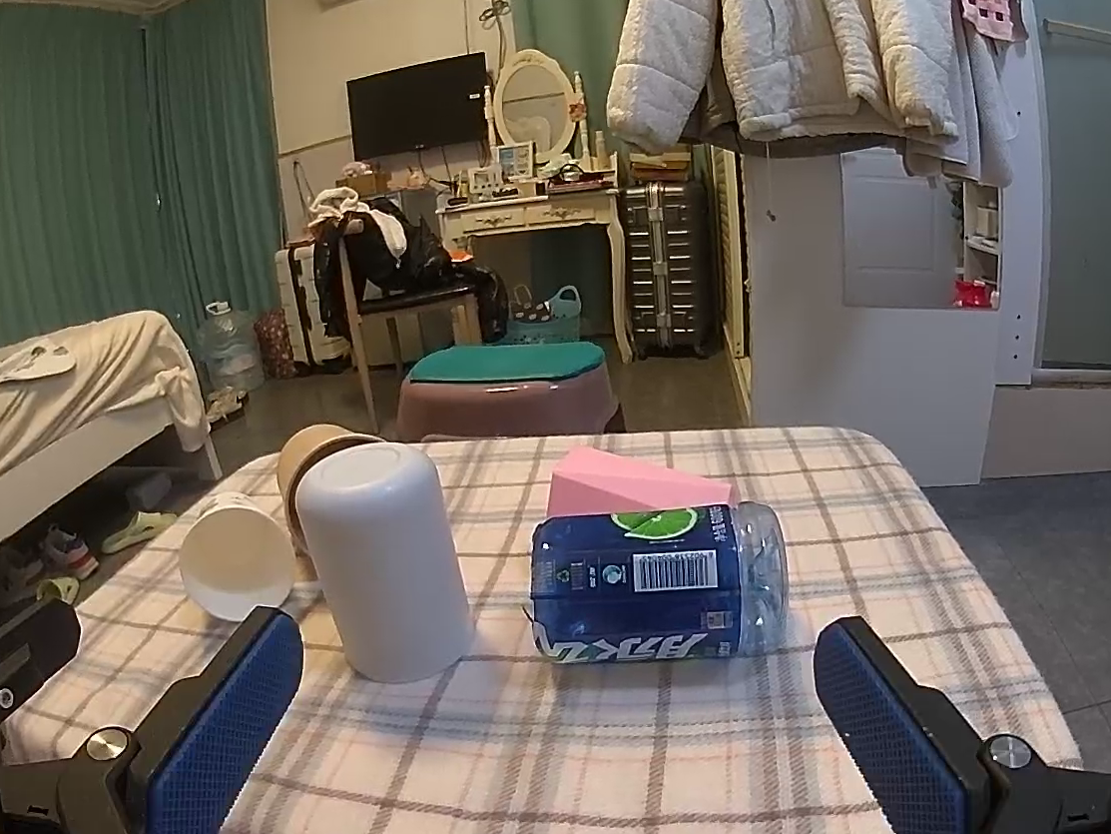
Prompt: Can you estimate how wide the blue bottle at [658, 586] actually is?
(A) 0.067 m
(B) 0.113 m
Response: A

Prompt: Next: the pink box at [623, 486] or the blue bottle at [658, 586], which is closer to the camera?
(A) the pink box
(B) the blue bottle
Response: B

